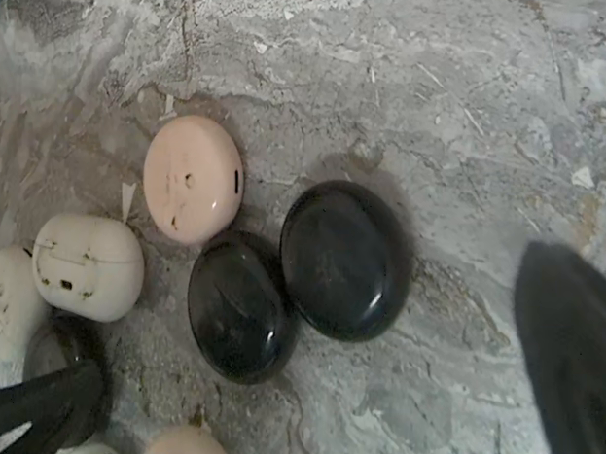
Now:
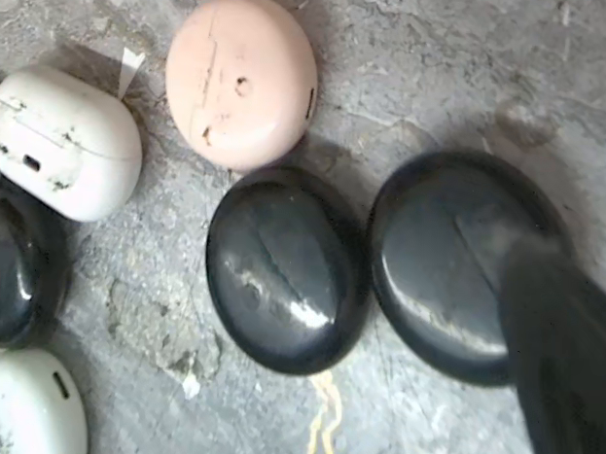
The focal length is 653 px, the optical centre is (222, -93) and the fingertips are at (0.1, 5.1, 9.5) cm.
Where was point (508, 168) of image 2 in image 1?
[360, 188]
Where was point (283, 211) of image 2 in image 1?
[232, 264]
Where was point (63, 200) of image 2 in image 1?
[90, 306]
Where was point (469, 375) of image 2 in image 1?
[363, 334]
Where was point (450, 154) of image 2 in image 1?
[322, 186]
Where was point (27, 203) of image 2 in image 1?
[70, 323]
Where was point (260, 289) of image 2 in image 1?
[225, 327]
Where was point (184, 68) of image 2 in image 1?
[153, 180]
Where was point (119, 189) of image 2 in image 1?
[127, 286]
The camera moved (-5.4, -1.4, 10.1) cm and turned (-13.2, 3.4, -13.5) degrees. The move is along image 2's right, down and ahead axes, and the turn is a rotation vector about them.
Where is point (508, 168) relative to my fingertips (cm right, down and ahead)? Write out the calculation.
Same point in image 1: (360, 188)
Lens distortion: small
With the camera's turn undone = (360, 188) rotated by (13.2, -3.4, 13.5) degrees = (265, 40)
Disparity in x = 265 - 508 = -243 px
Pixels from centre = 265 - 222 = 43 px
Depth = (focal length * move right - pixels from centre * move ahead) / disparity = (653 * (-5.4) - 43 * 10.1) / (-243) = (-3526.2 - 434.3) / (-243) = -3960.5 / (-243) = 16.3 cm
Right of the camera ≈ 7.2 cm
Down from the camera ≈ 6.1 cm
From the fingertips = (right, down, depth) - fingertips = (7.2, 6.1, 16.3) - (0.1, 5.1, 9.5) = (7.1, 1.0, 6.8) cm
Between the fingers? no
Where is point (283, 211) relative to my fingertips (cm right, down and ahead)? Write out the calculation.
Same point in image 1: (232, 264)
Lens distortion: small
With the camera's turn undone = (232, 264) rotated by (13.2, -3.4, 13.5) degrees = (134, 79)
Disparity in x = 134 - 283 = -149 px
Pixels from centre = 134 - 222 = -88 px
Depth = (focal length * move right - pixels from centre * move ahead) / disparity = (653 * (-5.4) - (-88) * 10.1) / (-149) = (-3526.2 - (-888.8)) / (-149) = -2637.4 / (-149) = 17.7 cm
Right of the camera ≈ 1.7 cm
Down from the camera ≈ 7.7 cm
From the fingertips = (right, down, depth) - fingertips = (1.7, 7.7, 17.7) - (0.1, 5.1, 9.5) = (1.6, 2.6, 8.2) cm
Between the fingers? no
